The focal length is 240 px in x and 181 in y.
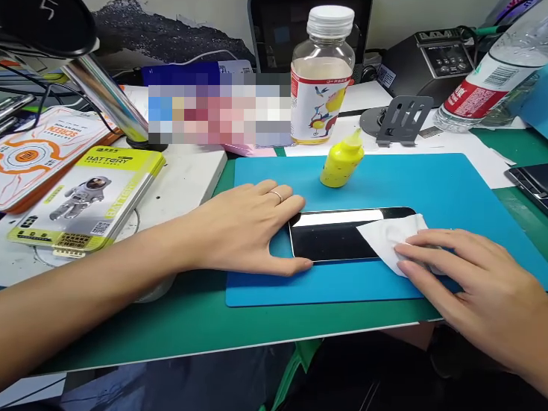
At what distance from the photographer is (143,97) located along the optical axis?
1.163 feet

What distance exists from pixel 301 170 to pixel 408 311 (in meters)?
0.228

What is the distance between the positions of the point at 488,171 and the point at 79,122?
0.551 m

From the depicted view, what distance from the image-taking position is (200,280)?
23.9cm

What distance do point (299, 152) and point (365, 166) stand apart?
96mm

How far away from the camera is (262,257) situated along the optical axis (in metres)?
0.212

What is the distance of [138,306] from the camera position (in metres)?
0.235

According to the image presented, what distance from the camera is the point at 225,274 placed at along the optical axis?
240 mm

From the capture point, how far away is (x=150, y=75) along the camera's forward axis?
1.243ft

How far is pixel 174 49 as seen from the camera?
38.7cm

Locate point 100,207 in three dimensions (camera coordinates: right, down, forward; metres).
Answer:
(-0.178, 0.002, 0.248)

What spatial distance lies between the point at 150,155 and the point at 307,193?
7.99 inches

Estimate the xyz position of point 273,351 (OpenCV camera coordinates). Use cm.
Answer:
(0.2, 67.6, 88.0)

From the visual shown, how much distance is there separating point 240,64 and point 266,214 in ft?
1.239

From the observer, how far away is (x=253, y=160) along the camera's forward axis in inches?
12.54

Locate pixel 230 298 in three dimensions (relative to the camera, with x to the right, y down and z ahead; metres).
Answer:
(-0.040, 0.114, 0.230)

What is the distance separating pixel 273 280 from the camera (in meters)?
0.235

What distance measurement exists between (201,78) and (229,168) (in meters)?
0.242
